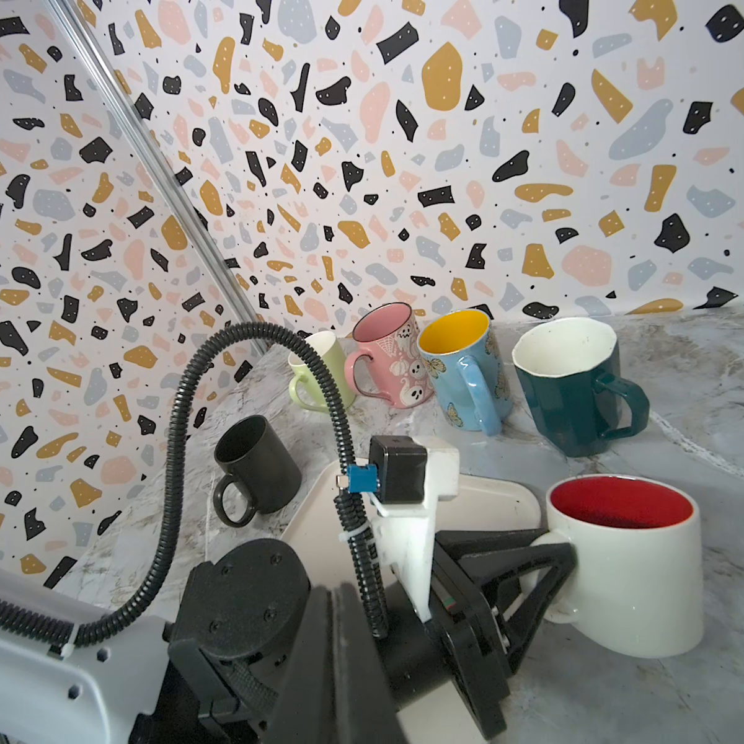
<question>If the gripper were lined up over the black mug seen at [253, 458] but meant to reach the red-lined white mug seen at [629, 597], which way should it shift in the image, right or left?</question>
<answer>right</answer>
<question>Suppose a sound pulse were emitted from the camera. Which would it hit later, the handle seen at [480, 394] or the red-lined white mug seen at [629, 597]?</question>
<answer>the handle</answer>
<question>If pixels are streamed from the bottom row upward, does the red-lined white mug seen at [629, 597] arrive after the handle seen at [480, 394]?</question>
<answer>no</answer>
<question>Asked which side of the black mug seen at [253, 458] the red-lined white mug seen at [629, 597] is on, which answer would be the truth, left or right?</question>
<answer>right</answer>
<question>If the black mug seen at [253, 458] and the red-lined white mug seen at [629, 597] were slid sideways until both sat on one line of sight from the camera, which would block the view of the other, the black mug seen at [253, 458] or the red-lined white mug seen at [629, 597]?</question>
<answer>the red-lined white mug</answer>
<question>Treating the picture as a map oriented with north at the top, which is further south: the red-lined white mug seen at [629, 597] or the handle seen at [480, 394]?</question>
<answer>the red-lined white mug</answer>
